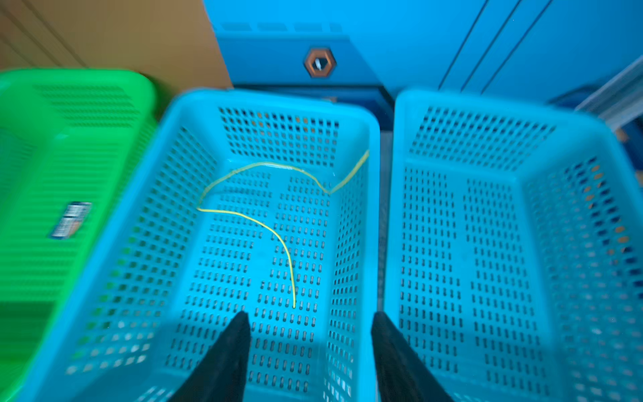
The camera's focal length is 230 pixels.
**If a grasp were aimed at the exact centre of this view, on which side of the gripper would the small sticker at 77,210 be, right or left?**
Left

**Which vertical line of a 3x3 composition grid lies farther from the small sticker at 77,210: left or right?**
Right

